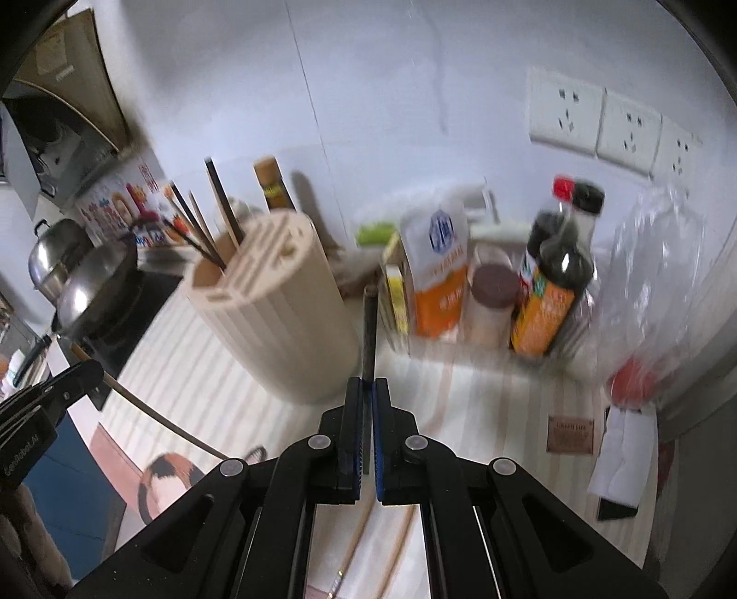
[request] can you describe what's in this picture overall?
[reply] it's a kitchen counter with a striped covering, seen through a wide-angle camera with a black gripper at the bottom. a ribbed utensil holder stands near the middle, with a bin of bottles and condiments to its right and metal pans by a stove on the left. there are white power outlets on the wall and a clear plastic bag on the right.
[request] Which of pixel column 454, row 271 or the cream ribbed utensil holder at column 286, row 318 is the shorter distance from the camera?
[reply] cream ribbed utensil holder at column 286, row 318
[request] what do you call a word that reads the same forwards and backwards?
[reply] it's called a palindrome, like "level".
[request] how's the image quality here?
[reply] it's fairly bright but a bit soft and grainy, with wide-angle distortion and dark corners.
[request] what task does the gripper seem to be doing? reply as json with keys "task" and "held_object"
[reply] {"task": "handling a chopstick-like stick near the utensil holder, possibly to put it in", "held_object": "dark thin stick"}
